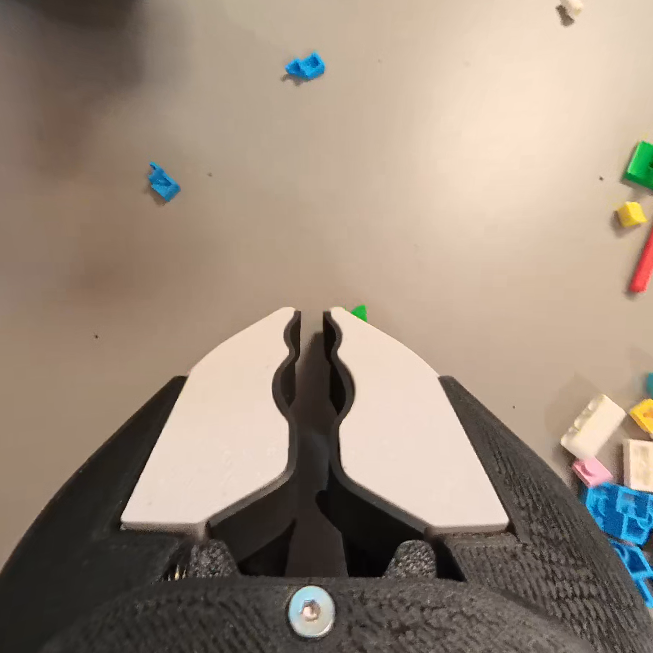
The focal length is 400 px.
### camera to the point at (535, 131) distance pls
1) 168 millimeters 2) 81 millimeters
1

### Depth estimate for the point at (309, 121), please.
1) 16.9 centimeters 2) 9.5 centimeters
1

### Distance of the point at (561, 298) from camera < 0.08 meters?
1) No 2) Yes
1

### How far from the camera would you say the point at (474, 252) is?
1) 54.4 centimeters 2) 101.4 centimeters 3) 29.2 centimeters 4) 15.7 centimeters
4

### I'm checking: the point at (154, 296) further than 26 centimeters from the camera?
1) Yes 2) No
2

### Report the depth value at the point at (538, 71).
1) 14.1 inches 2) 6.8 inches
2

